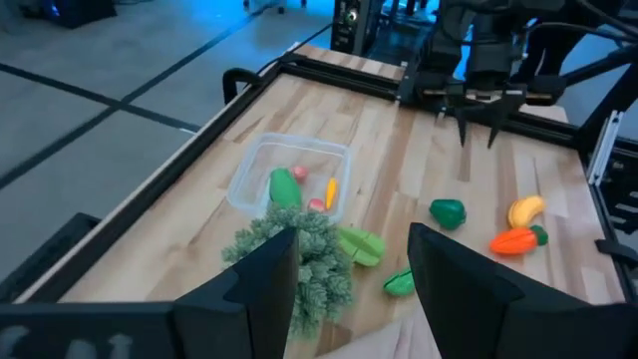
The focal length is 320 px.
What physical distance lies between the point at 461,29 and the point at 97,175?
1.795 m

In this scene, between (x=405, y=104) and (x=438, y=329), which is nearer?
(x=438, y=329)

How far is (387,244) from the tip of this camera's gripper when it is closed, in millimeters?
412

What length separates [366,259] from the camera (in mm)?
449

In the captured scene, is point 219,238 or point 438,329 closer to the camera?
point 438,329

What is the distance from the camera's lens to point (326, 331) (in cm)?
40.6

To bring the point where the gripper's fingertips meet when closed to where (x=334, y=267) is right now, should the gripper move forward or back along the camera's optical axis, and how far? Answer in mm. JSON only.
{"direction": "forward", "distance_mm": 243}

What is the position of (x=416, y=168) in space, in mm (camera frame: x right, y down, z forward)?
(183, -29, 632)

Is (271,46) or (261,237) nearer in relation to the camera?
(261,237)

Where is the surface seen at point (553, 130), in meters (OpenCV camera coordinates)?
(0.535, -0.122, 0.739)

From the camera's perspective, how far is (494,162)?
0.667 metres

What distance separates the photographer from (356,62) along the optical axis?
0.914 m

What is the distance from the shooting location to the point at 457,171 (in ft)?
2.091

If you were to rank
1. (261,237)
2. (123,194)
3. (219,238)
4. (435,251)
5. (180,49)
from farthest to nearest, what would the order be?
(180,49), (123,194), (219,238), (261,237), (435,251)

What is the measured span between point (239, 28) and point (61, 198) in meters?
2.225

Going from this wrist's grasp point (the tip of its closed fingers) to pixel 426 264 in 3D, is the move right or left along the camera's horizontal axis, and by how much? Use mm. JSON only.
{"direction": "right", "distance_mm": 19}

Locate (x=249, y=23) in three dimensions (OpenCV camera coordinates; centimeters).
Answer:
(-71.9, -157.6, 317.6)

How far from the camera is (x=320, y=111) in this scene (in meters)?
0.738

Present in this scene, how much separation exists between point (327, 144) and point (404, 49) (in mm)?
2370

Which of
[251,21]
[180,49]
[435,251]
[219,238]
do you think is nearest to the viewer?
[435,251]

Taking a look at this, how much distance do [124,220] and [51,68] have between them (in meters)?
2.648

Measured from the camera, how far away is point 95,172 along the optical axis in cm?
167.9

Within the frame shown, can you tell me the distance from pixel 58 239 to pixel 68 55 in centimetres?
246.9

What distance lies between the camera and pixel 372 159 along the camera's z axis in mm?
640

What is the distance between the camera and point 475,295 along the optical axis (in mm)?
66

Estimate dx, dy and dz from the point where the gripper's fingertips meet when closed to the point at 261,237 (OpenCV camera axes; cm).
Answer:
(-7.4, 3.9, 23.1)

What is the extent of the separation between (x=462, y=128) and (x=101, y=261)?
0.549 metres
